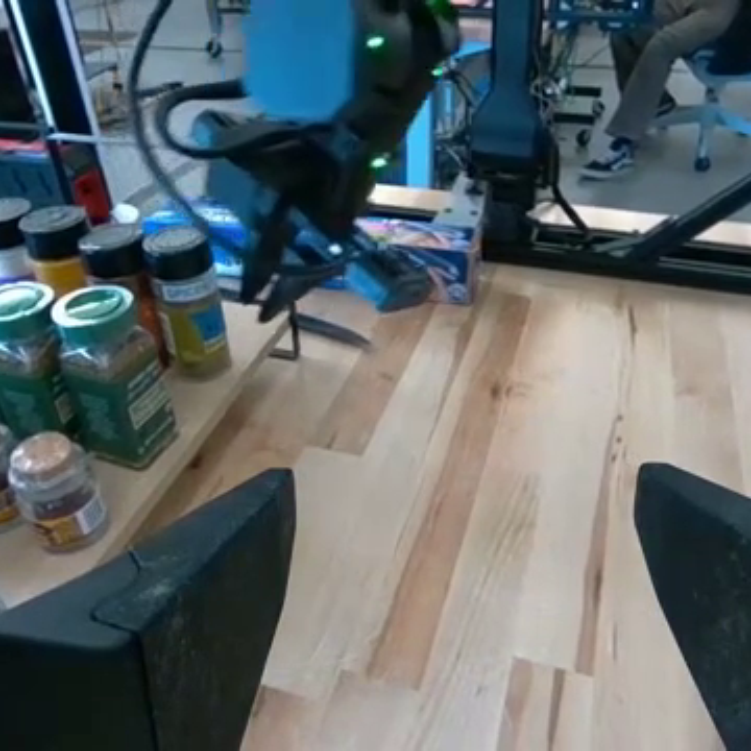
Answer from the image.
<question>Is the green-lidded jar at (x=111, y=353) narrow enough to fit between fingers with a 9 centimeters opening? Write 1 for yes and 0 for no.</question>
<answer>1</answer>
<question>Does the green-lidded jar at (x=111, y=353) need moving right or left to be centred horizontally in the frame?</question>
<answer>right</answer>
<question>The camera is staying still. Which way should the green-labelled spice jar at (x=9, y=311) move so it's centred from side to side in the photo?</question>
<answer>right</answer>
